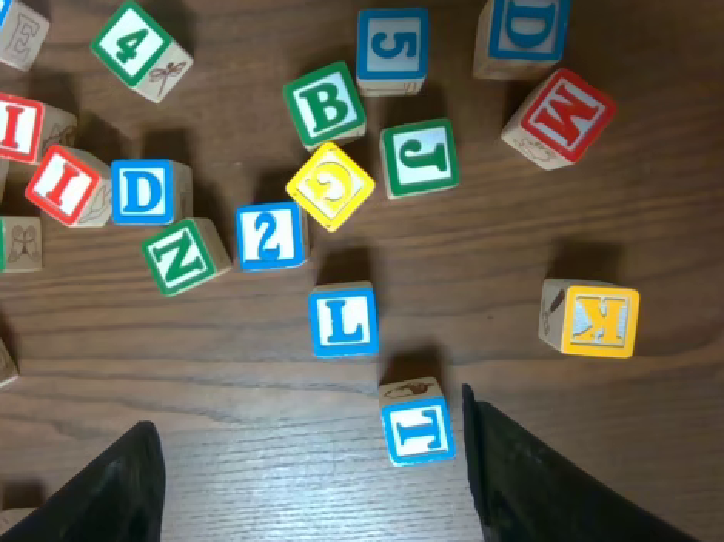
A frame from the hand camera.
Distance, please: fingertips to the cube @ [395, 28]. Around 18.8 centimeters.
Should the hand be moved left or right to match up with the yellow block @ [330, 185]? Right.
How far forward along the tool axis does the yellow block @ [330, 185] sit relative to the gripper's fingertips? Around 14.8 centimeters.
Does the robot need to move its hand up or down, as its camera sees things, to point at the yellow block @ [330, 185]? Up.
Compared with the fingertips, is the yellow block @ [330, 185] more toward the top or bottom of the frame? Top.
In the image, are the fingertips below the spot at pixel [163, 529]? No.
